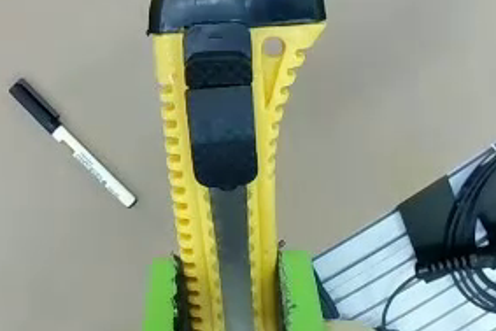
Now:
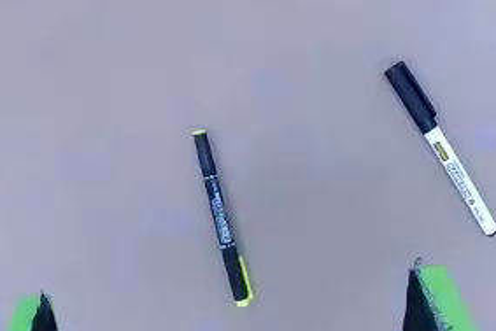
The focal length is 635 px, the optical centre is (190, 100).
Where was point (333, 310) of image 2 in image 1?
[30, 283]
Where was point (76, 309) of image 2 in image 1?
out of view
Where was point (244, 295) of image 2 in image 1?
out of view
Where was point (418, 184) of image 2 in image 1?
[60, 175]
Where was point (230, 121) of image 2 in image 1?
out of view
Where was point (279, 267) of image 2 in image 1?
out of view
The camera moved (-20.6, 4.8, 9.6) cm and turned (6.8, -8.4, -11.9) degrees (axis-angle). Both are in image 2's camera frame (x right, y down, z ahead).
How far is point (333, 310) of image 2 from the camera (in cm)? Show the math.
Match in image 1: (30, 283)
Lens distortion: too large to triangulate
Depth by eye: about 43.9 cm
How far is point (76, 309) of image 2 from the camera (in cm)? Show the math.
Match in image 1: out of view, so can't triangulate
Depth by eye: about 49.5 cm
